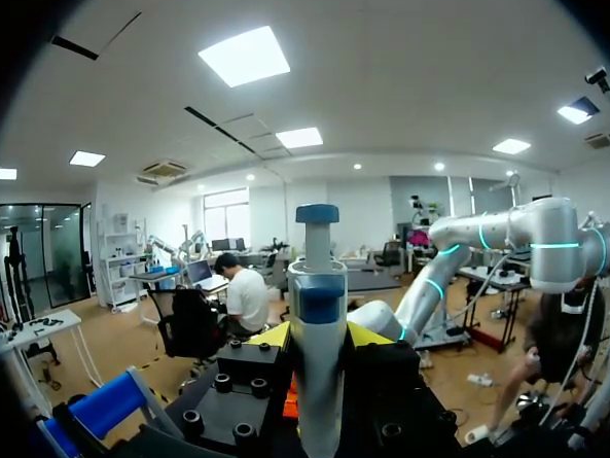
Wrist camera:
Distance of the spot at pixel (149, 272) from the lens? Tell me briefly.

9.3ft from the camera.

What's farther from the viewpoint: the pipette @ (317, 325) or the spot at pixel (286, 195)? Answer in a sentence.

That would be the spot at pixel (286, 195).

Measured from the camera, is the spot at pixel (190, 202) farther than the spot at pixel (392, 86)?

Yes

Is the spot at pixel (176, 192) nearer to the point the photo was taken from than the spot at pixel (417, 255)?

No

